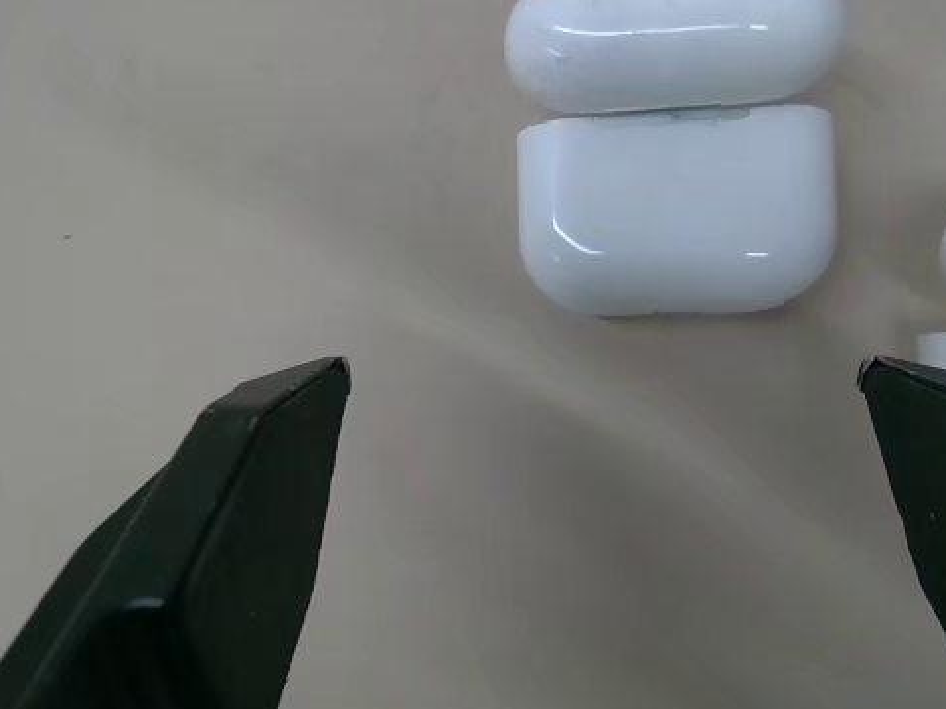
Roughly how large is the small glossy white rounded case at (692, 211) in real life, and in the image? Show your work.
Physical size ~ 4.5 cm
Edges: (521, 221), (834, 204)
Size in pixels = sqrt((834 - 521)**2 + (221 - 204)**2) = 313 px
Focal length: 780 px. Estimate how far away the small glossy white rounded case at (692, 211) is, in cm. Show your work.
Distance from the camera = focal length * physical size / size in pixels = 780 * 4.5 / 313 = 11.2 cm
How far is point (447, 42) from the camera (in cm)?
13.6
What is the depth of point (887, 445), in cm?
9.7
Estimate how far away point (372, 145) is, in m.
0.137
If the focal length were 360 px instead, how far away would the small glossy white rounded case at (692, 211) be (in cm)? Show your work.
Distance from the camera = focal length * physical size / size in pixels = 360 * 4.5 / 313 = 5.2 cm
